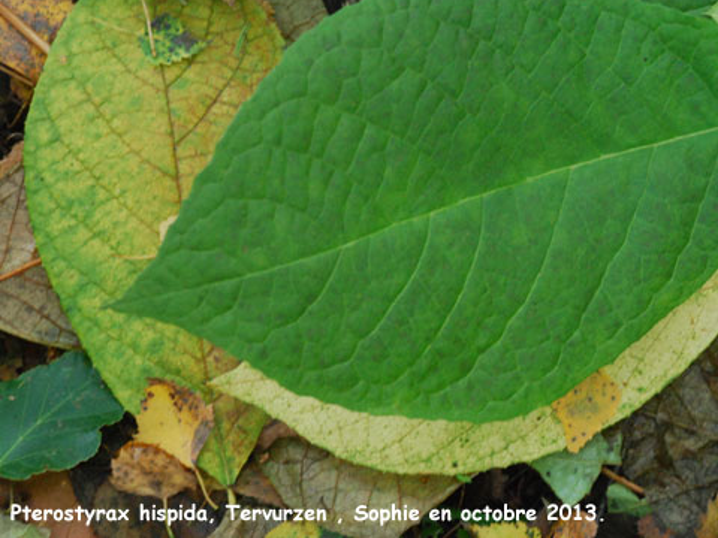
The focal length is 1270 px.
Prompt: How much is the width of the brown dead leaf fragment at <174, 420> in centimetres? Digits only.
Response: 1.7

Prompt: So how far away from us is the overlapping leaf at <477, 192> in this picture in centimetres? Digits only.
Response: 26.1

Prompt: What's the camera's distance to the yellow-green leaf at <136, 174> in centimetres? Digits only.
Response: 29.3

